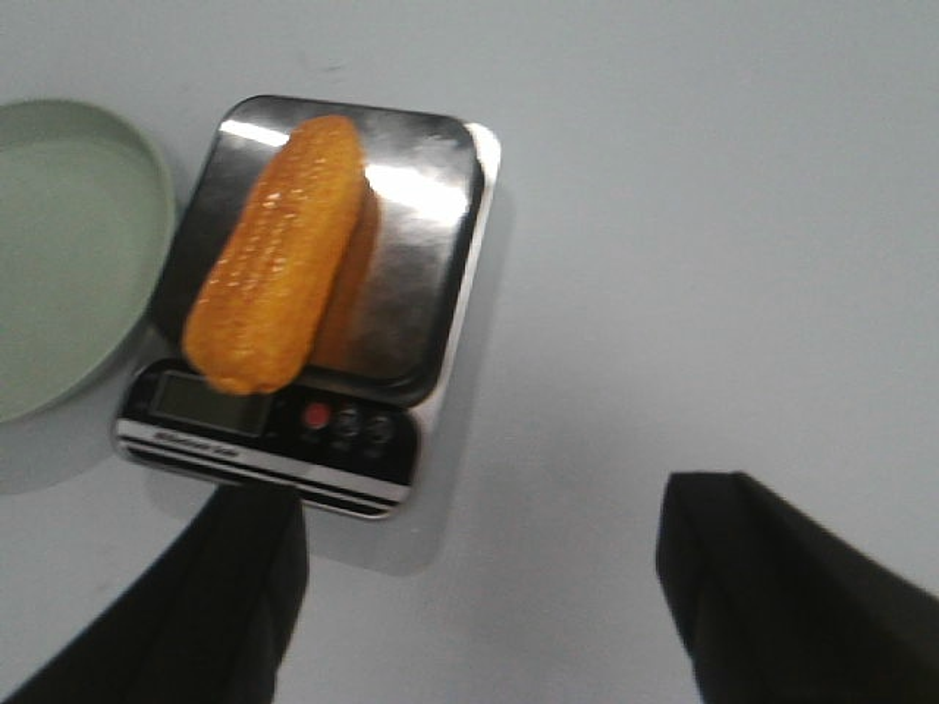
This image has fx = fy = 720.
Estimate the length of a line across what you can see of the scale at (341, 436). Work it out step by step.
True size ≈ 14.5 cm
Opposite edges: (168, 258), (458, 331)
Size in pixels = √((458 - 168)² + (331 - 258)²) = 299 px
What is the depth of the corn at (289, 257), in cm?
29.8
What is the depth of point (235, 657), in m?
0.084
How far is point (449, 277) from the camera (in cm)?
32.7
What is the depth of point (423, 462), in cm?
31.0
